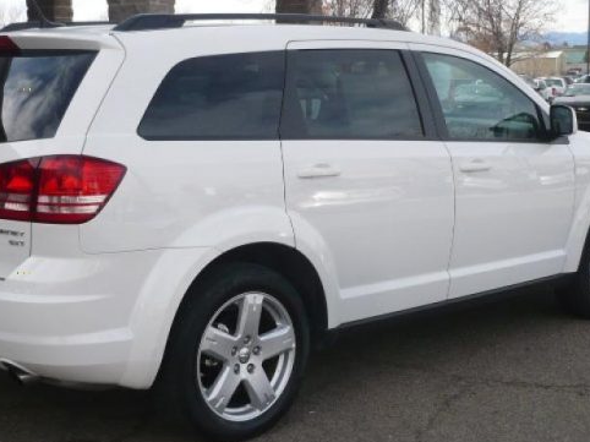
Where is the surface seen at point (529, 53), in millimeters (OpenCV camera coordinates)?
(14086, -10091, 59313)

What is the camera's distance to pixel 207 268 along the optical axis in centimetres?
410

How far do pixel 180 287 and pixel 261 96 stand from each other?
103 cm

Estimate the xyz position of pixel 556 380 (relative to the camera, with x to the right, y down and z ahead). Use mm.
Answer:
(1360, 829, 5160)

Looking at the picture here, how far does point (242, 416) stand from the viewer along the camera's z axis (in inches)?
169

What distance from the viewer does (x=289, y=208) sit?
4353 mm

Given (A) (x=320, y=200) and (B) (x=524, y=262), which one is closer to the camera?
(A) (x=320, y=200)

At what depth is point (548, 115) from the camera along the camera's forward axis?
5825 millimetres

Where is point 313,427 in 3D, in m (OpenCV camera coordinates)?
(0.09, 0.95, 4.51)

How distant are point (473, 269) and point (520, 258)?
0.45 metres

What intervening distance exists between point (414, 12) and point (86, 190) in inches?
484

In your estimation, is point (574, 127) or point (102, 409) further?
point (574, 127)

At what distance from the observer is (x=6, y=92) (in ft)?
13.4

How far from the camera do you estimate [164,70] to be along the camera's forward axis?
410 cm

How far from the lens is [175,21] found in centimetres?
440

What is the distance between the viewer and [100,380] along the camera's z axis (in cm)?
384

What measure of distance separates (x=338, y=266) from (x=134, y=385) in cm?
120

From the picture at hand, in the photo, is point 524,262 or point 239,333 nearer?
point 239,333

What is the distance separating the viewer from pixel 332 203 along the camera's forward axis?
4531 millimetres

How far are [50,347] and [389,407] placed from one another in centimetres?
179

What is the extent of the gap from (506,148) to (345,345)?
1487 mm
